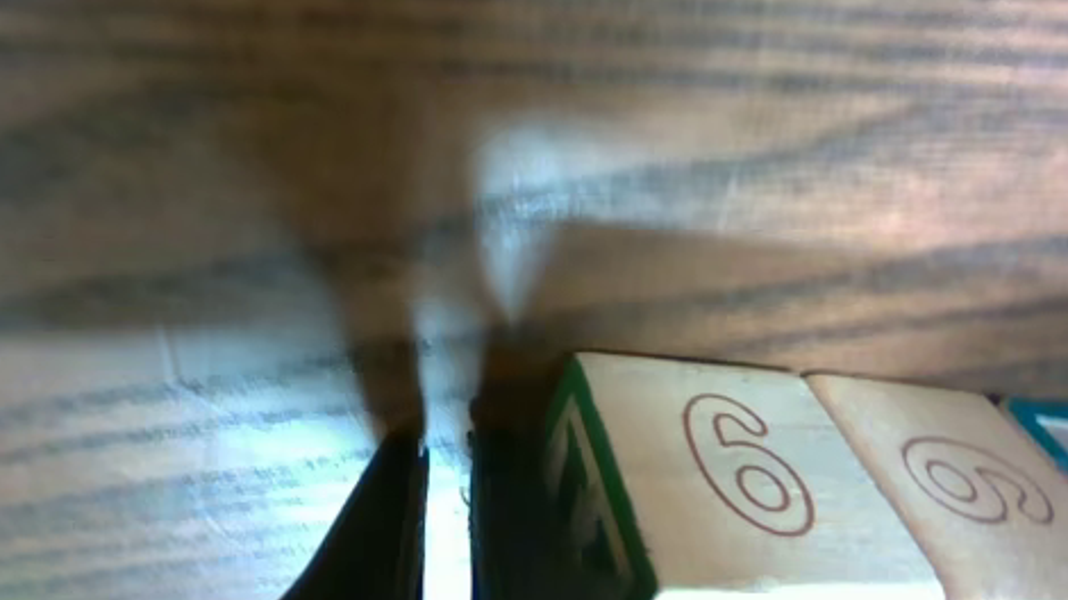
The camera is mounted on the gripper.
**Which side edge of the frame is the wooden block at (721, 505) closest to: right or left? Format: JSON**
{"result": "right"}

**Panning which way, left or right, would carry the reddish-brown drawing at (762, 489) out of view before it ever reaches the centre? Format: JSON**
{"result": "left"}

